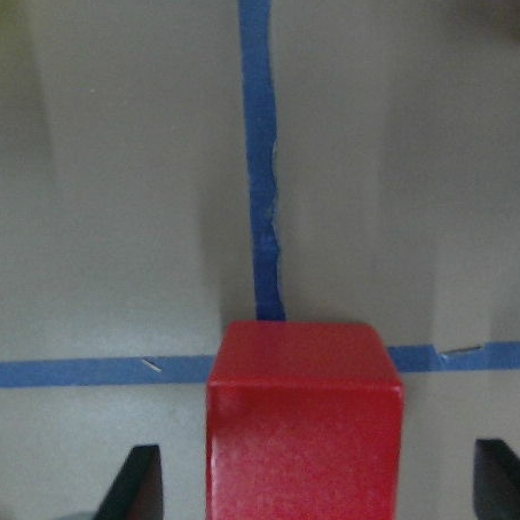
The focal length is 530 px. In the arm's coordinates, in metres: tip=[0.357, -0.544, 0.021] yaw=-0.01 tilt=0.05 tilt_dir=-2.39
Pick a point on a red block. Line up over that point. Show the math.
Red block: pixel (304, 395)
Going straight down, the gripper lands at: (314, 456)
Error right in the picture: about -0.003 m
Error up in the picture: about 0.030 m
Picture right, in the arm's axes = (cos(yaw), sin(yaw)) = (cos(-0.01), sin(-0.01)) = (1.000, -0.010)
Picture up, in the arm's axes = (-sin(yaw), cos(yaw)) = (0.010, 1.000)
Move = error right * picture right + error up * picture up = -0.003 * (1.000, -0.010) + 0.030 * (0.010, 1.000) = (-0.003, 0.030) m
New position = tip + move = (0.357, -0.544) + (-0.003, 0.030) = (0.354, -0.514) m
Distance to move = sqrt((-0.003)^2 + 0.030^2) = 0.030 m
Lined up before the move (within 0.02 m)? 0.030 >= 0.02, so no
